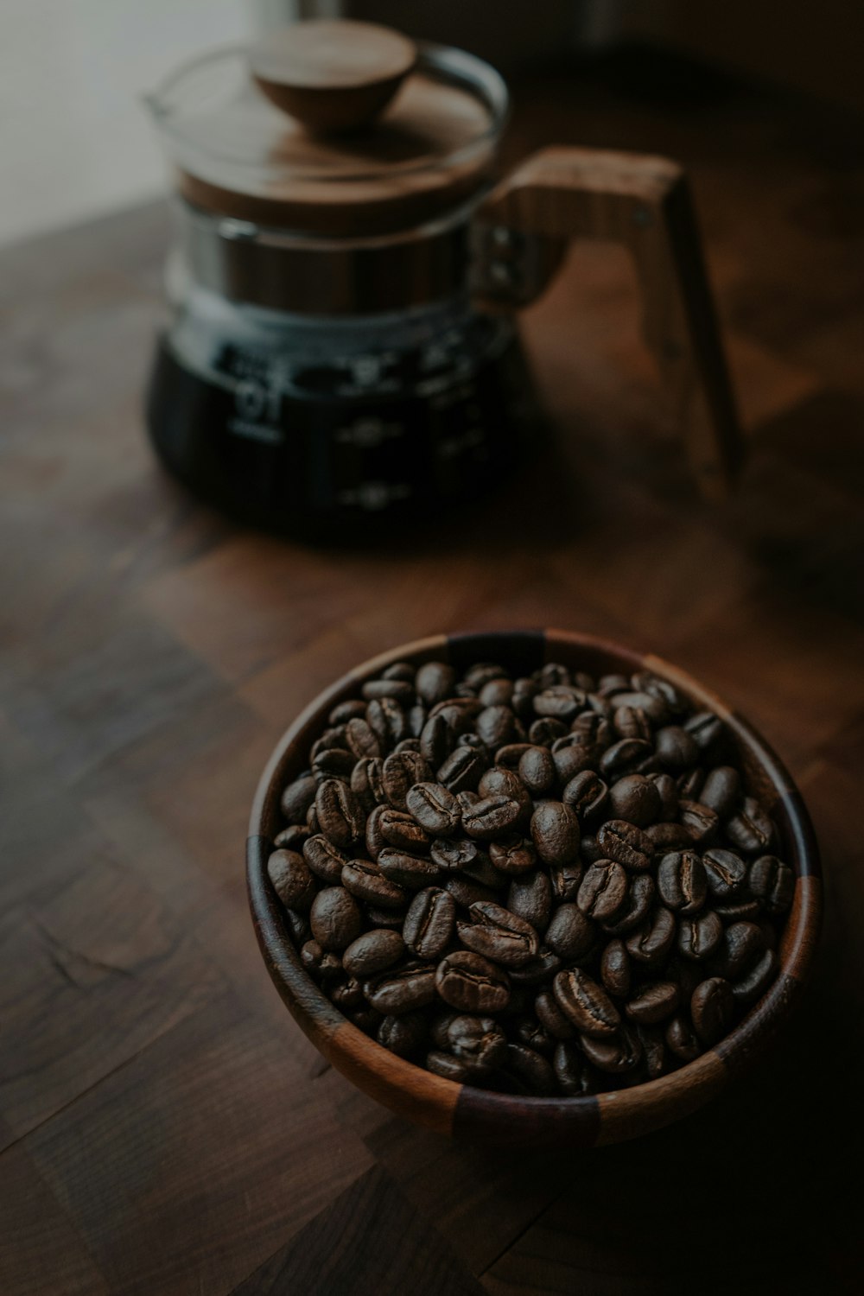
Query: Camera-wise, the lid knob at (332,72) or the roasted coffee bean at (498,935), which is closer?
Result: roasted coffee bean
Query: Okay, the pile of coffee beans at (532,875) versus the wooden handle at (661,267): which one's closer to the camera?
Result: pile of coffee beans
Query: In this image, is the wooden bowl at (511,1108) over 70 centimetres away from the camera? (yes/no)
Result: No
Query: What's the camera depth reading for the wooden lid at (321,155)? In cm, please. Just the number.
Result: 37.9
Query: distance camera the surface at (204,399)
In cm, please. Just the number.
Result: 41.2
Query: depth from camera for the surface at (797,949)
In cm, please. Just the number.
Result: 28.9
